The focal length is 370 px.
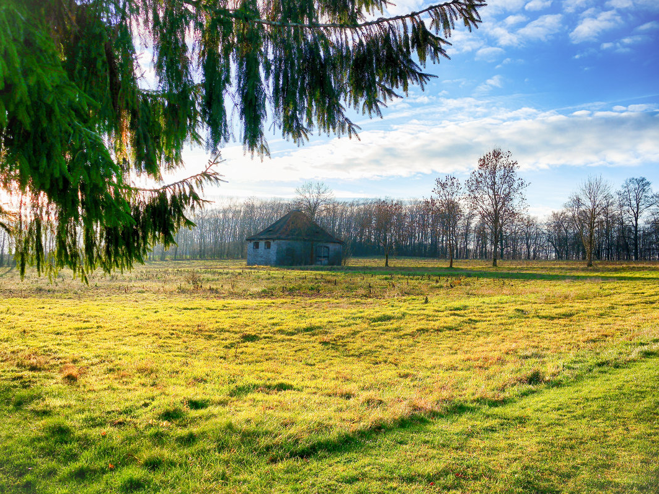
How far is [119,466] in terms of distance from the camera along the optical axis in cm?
360

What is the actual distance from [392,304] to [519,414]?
9.82 meters

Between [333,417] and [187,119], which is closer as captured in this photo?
[187,119]

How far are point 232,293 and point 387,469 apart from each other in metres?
15.6

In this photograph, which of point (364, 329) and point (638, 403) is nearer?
point (638, 403)

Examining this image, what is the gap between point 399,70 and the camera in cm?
414

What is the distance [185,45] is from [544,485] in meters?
5.31

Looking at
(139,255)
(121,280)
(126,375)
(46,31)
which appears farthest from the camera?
(121,280)

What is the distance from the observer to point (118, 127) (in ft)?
11.0

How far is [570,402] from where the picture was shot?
5.53 metres

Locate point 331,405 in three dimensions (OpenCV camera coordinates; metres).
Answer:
(0.04, 2.35, 5.49)

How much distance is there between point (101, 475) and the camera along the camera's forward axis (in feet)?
11.3

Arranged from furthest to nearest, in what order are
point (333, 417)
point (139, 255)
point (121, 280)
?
point (121, 280)
point (333, 417)
point (139, 255)

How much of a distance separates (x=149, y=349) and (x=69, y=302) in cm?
812

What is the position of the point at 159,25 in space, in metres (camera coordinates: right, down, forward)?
(-1.48, -1.93, 3.25)

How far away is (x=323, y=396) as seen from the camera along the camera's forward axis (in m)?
5.90

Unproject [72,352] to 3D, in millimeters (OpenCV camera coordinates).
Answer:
(-4995, 2051, 7289)

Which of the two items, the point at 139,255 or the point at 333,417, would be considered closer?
the point at 139,255

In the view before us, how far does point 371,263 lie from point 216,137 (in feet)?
136

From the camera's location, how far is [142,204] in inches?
163

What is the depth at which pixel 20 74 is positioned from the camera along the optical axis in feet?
7.54

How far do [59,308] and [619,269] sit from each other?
1486 inches

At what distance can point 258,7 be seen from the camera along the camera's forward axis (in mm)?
3780
